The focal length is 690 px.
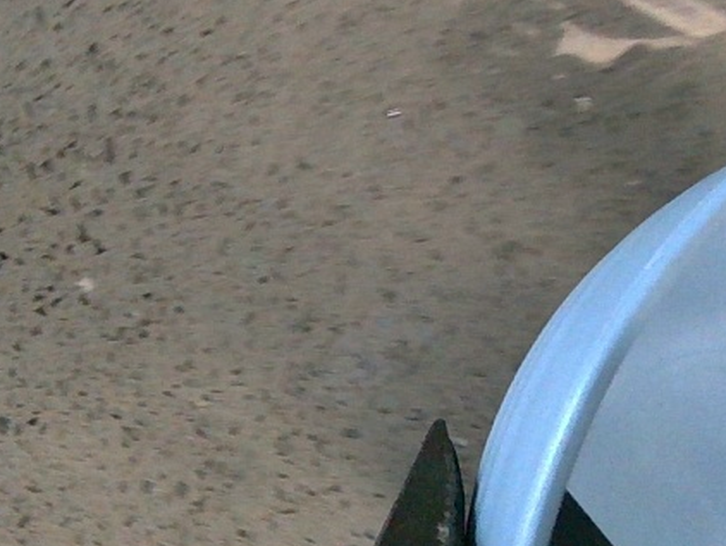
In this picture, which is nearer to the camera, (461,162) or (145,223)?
(145,223)

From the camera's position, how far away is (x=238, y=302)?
6.11 inches

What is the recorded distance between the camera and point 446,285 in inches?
6.61

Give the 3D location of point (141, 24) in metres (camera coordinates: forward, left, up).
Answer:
(0.163, 0.050, 0.057)

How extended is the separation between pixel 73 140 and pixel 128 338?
44 millimetres

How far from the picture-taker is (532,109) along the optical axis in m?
0.18

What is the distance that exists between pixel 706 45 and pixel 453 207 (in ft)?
0.33

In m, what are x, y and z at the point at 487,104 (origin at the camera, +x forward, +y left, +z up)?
(0.182, -0.033, 0.044)

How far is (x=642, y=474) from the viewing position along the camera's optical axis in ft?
0.40

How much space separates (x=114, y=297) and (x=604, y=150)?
0.13 meters

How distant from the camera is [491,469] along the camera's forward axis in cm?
7.8

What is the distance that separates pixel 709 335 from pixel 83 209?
129mm

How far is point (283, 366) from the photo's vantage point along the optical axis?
0.509 ft

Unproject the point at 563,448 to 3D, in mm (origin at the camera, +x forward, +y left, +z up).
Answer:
(66, -20, -17)

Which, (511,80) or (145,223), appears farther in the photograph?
(511,80)

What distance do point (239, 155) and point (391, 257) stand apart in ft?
0.14

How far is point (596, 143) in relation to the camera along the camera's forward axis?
0.613 feet

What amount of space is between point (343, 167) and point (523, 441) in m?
0.11

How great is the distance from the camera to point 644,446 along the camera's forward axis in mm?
122

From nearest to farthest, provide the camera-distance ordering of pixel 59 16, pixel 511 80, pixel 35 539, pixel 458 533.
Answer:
pixel 458 533, pixel 35 539, pixel 59 16, pixel 511 80

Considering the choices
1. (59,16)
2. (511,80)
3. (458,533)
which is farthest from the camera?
(511,80)

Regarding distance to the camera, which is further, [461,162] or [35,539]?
[461,162]

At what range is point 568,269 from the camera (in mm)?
176
